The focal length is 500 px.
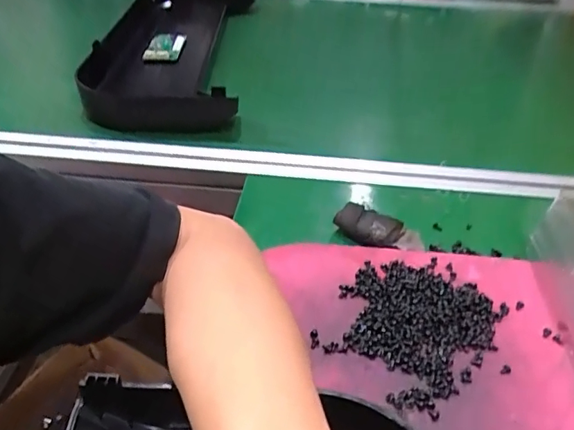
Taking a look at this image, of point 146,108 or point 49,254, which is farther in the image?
point 146,108

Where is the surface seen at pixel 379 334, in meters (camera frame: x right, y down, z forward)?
(0.059, 0.077, 0.318)

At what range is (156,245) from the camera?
282mm

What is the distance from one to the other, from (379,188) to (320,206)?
0.059m

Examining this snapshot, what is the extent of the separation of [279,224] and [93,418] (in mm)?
275

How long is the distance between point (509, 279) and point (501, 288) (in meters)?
0.013

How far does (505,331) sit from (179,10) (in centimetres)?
80.8

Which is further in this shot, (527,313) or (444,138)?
(444,138)

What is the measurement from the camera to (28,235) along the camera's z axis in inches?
9.71

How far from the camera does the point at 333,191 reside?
46.7 centimetres

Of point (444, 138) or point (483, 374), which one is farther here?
point (444, 138)

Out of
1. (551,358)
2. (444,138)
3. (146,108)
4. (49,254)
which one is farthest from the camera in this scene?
(444,138)

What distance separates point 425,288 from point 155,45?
0.576 m

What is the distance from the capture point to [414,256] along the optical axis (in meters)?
0.380

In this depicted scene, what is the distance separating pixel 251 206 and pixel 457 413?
286 millimetres

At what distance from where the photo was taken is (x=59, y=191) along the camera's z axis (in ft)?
0.905

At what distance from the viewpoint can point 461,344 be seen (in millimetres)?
317

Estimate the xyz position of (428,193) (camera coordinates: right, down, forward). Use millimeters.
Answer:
(132, -20, 461)

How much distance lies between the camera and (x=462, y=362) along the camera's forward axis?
0.309 metres

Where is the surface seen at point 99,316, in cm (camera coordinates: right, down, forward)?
(-10.5, 5.7, 27.6)

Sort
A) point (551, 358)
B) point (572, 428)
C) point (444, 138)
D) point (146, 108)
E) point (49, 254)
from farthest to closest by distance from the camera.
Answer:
1. point (444, 138)
2. point (146, 108)
3. point (551, 358)
4. point (572, 428)
5. point (49, 254)

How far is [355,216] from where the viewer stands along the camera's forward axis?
404 millimetres

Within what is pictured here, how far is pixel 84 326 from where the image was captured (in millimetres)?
279
